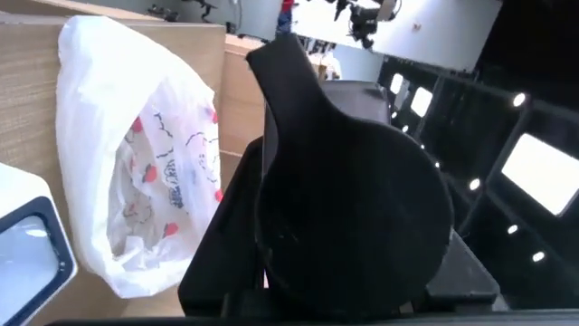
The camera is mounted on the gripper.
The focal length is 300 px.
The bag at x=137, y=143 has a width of eighteen centimetres.
